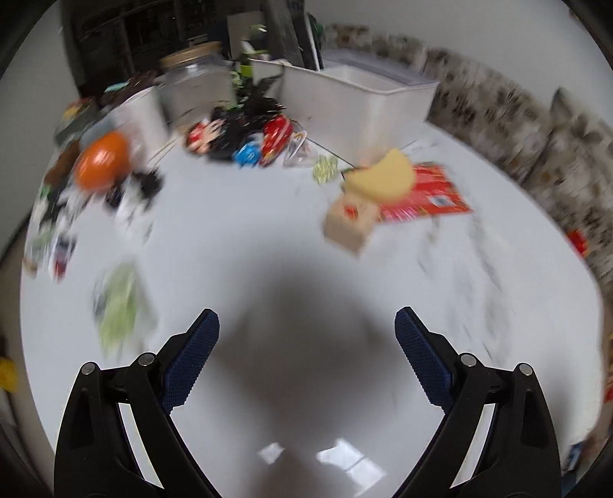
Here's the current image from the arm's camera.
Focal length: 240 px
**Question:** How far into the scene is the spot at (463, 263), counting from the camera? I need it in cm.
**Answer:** roughly 21.1 cm

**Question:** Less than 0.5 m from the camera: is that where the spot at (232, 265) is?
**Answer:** yep

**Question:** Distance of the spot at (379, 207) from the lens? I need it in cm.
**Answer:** roughly 24.0 cm

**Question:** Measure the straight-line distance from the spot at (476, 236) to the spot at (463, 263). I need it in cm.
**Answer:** roughly 5.1 cm

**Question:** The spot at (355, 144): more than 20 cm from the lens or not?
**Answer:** yep

